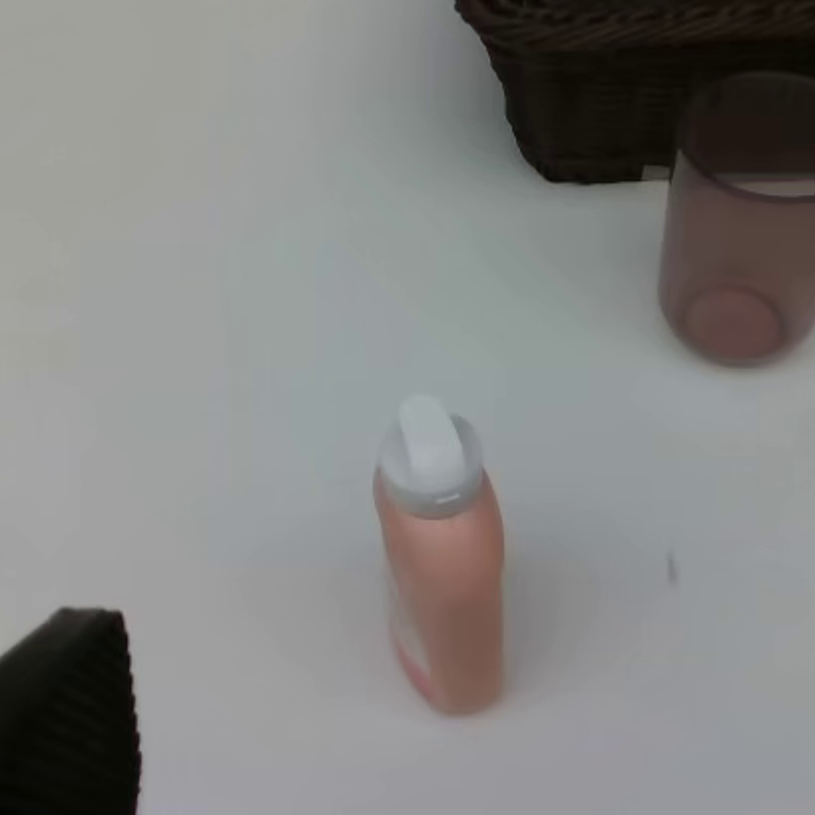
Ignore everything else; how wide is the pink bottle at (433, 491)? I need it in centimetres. I'd put it at 3 centimetres.
